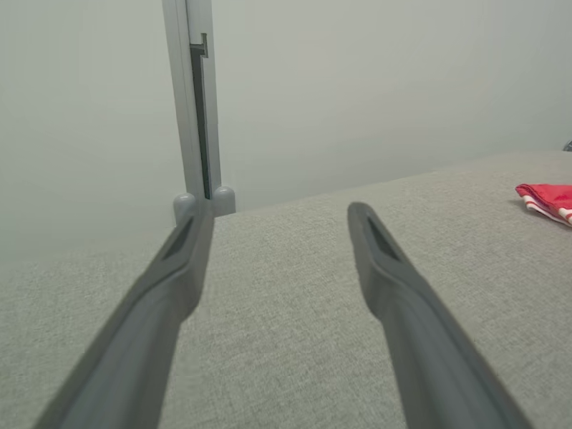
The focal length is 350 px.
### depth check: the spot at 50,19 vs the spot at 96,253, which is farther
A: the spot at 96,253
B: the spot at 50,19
B

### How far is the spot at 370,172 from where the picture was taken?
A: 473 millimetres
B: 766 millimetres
B

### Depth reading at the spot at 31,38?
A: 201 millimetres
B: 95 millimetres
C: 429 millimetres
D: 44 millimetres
C

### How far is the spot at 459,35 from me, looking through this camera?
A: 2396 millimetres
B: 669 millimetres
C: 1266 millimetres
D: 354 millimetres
B

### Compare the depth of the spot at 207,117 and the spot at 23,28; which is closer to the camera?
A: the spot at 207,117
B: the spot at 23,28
B

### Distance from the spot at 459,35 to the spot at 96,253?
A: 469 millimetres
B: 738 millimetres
B

